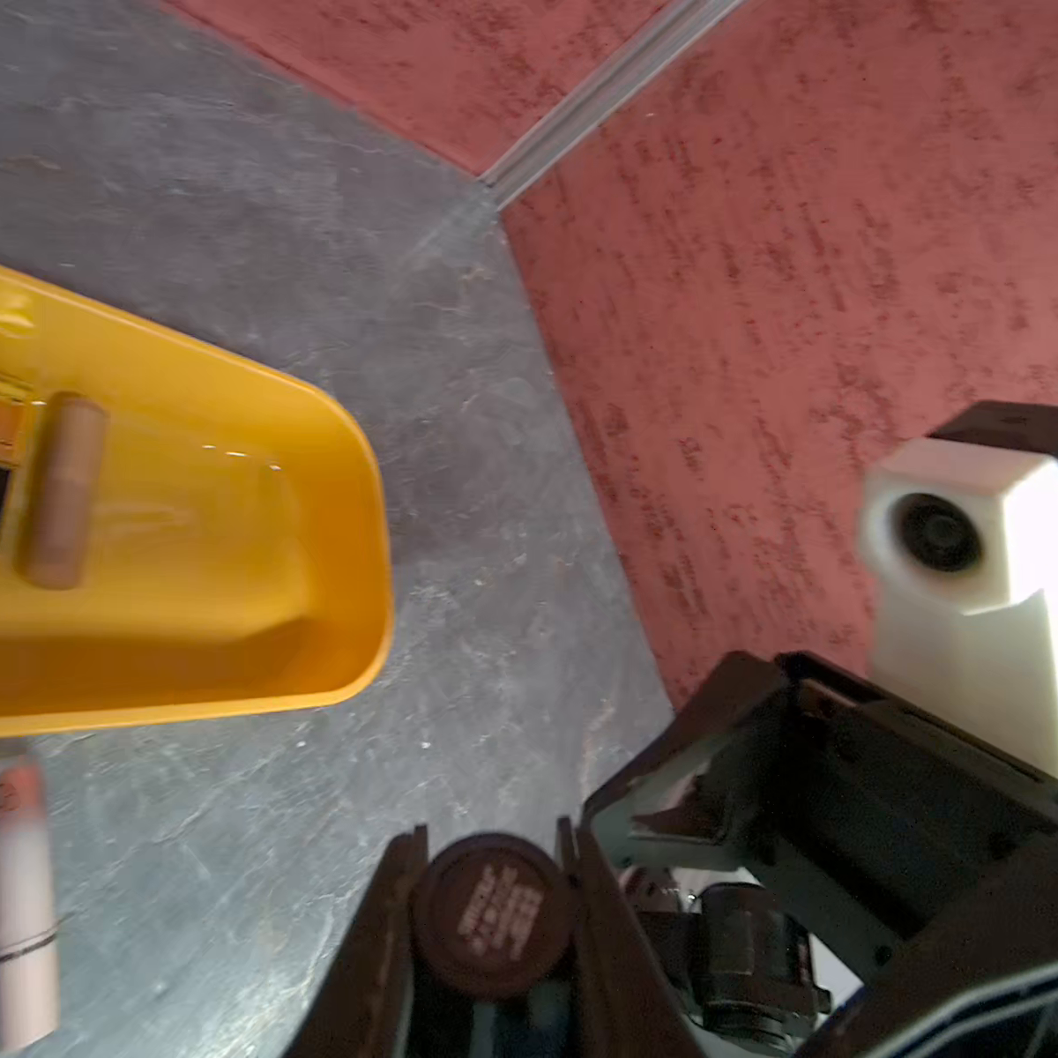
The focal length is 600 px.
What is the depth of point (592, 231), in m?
0.761
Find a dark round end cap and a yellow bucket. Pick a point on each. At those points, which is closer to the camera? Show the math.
Dark round end cap: at (489, 901), depth ≈ 7.5 cm
Yellow bucket: at (230, 604), depth ≈ 32.6 cm
Compare the depths: 7.5 < 32.6
Closer to the camera: dark round end cap
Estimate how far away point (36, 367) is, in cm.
27.0
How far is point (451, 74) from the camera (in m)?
0.627
